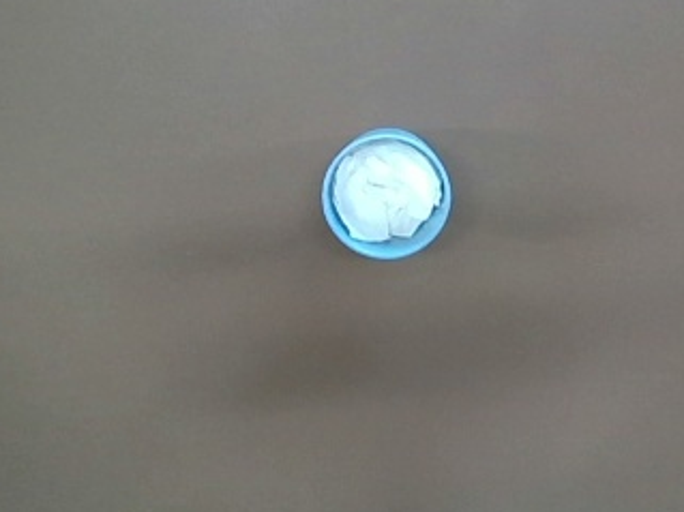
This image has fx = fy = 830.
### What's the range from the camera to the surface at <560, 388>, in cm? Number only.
65.5

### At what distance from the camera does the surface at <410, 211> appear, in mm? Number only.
546

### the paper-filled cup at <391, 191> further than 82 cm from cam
Nope.

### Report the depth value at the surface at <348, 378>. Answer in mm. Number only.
663

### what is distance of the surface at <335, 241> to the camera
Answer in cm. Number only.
63.2

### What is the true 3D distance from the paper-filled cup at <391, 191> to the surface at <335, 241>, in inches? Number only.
3.9

